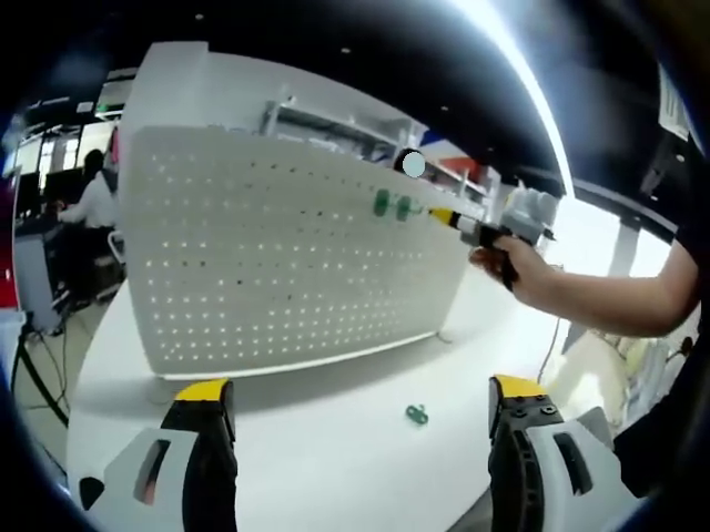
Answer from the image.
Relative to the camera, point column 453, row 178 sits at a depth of 3.437 m.
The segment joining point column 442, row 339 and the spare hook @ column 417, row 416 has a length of 0.321 m.
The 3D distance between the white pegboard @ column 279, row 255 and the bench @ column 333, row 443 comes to 0.281 m.
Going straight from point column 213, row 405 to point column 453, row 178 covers 4.042 m.
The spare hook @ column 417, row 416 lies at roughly 0.336 m from the camera.
